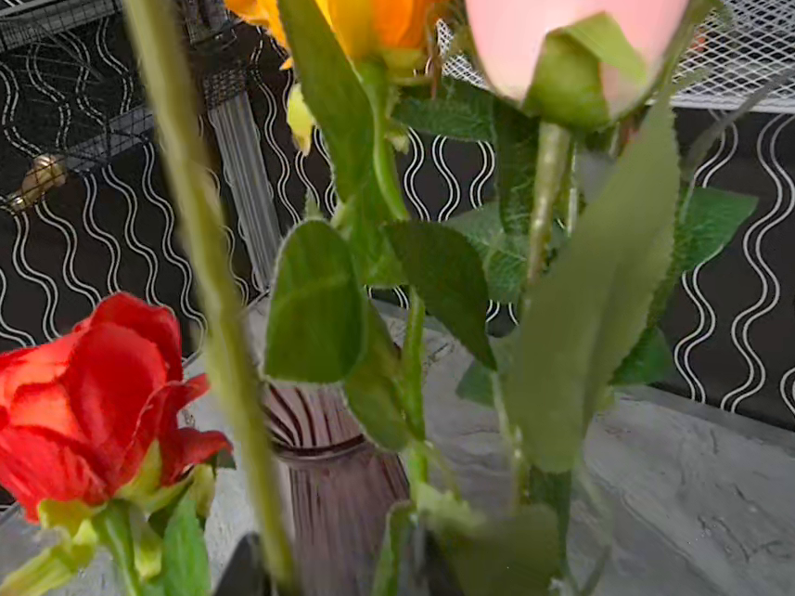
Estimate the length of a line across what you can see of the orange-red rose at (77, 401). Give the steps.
True size ≈ 4.1 cm
Edge pixels: (47, 344), (122, 487)
Size in the image = √((122 - 47)² + (487 - 344)²) = 161 px
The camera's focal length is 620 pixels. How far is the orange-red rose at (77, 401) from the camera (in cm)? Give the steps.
Depth = focal length · true size / size in the image = 620 · 4.1 / 161 = 15.8 cm
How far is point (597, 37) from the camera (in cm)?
10.6
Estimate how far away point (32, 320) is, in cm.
66.0
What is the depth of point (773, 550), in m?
0.447
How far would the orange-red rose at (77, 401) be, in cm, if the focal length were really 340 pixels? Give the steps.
Depth = focal length · true size / size in the image = 340 · 4.1 / 161 = 8.7 cm
